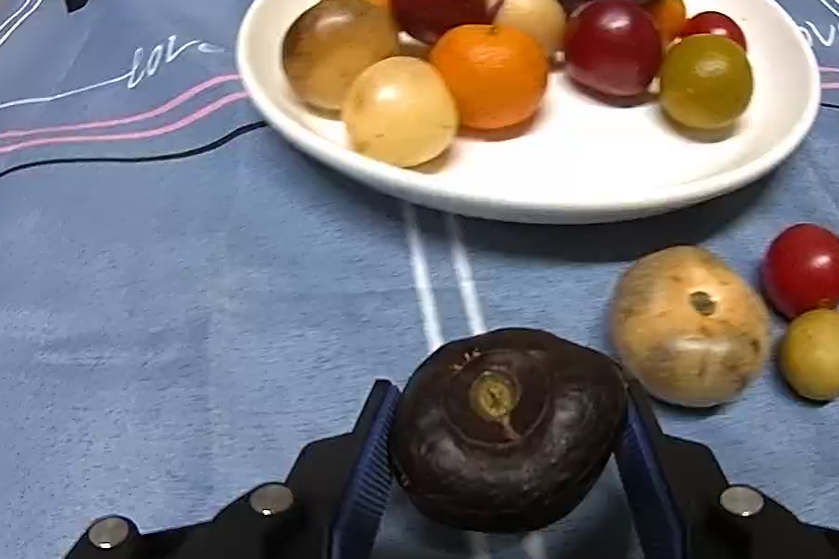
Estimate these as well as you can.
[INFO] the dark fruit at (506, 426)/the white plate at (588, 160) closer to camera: The dark fruit.
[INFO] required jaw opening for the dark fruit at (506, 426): 41 millimetres.
